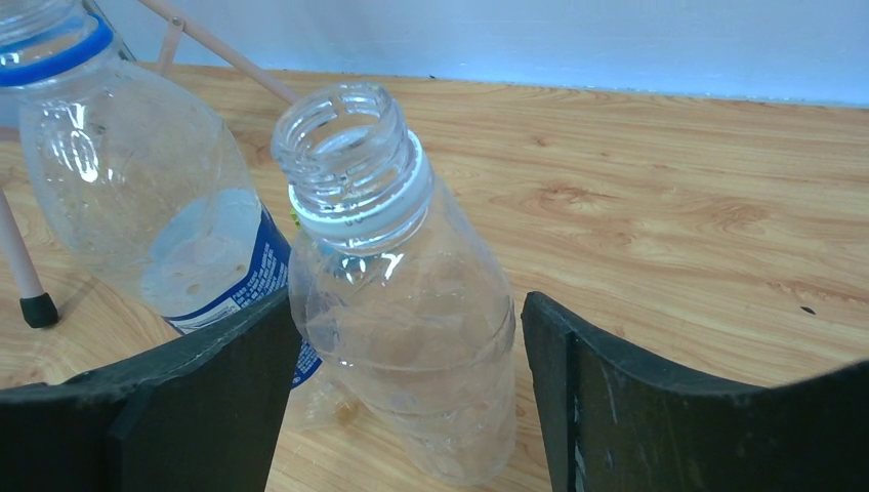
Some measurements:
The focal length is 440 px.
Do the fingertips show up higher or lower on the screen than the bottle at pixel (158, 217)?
Lower
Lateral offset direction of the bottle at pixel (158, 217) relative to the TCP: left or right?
Left
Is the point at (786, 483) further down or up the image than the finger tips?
Down
